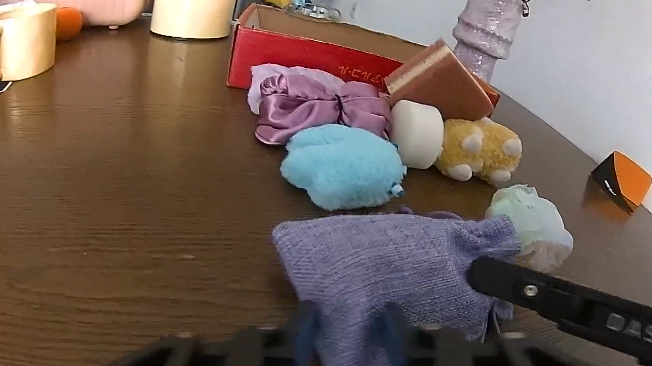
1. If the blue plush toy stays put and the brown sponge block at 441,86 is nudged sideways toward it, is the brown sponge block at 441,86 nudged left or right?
Left
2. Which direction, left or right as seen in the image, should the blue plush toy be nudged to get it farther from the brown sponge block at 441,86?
Left
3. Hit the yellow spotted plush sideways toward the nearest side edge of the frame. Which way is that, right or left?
Right
